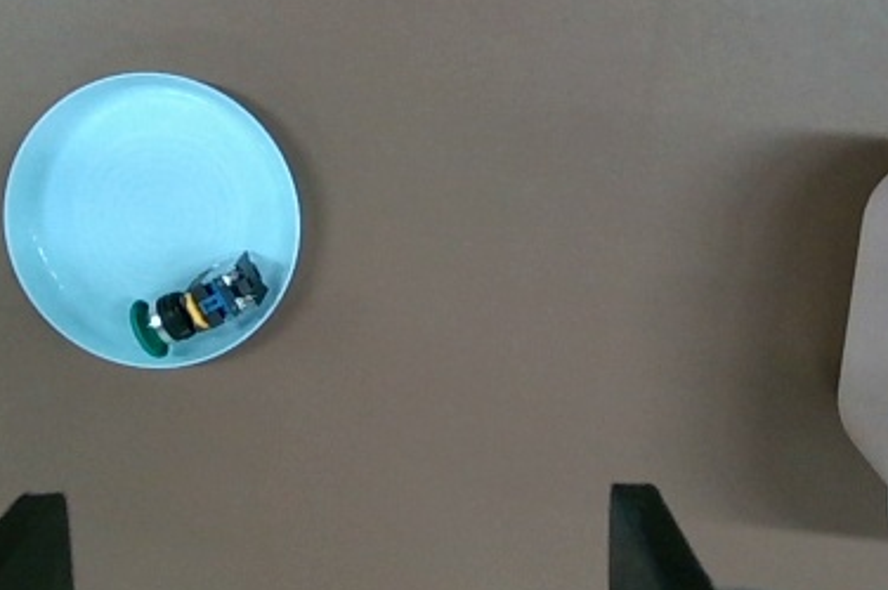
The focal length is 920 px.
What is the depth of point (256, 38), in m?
0.564
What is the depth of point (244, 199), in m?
0.574
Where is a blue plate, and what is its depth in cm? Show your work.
Pixel: (147, 180)
Opposite edges: (5, 220), (298, 220)
Size in the image = 298 − 5 = 293 px
Physical size ≈ 18.4 cm
Distance from the camera = focal length × physical size ÷ size in the image = 920 × 18.4 ÷ 293 = 57.8 cm
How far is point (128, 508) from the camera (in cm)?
60.5
